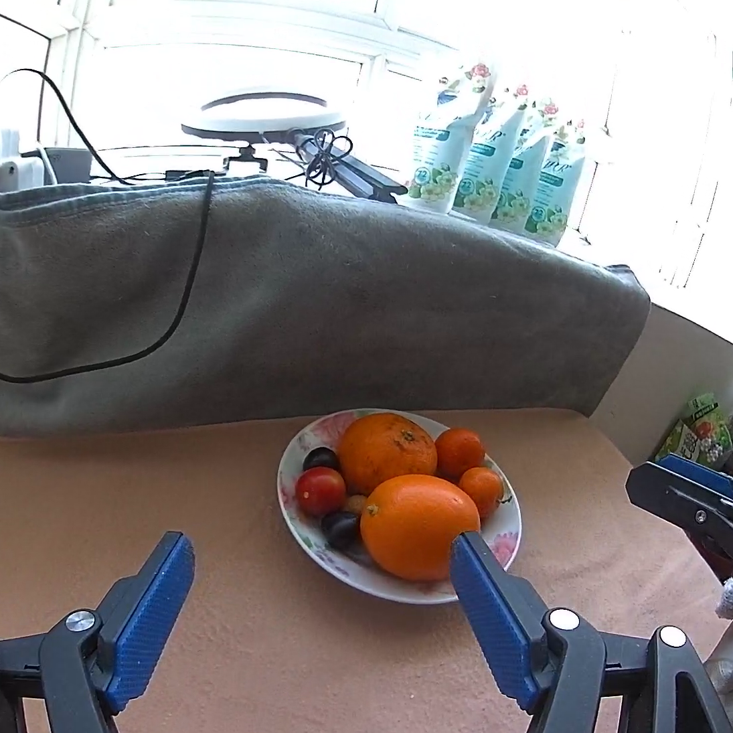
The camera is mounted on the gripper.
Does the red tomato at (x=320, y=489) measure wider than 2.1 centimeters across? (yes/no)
yes
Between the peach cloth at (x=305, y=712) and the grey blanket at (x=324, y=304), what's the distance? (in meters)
0.251 meters
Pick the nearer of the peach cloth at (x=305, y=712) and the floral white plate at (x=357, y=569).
the peach cloth
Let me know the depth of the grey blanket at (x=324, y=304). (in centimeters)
27.0 centimeters
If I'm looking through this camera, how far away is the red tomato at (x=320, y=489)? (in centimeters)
25.4 centimeters
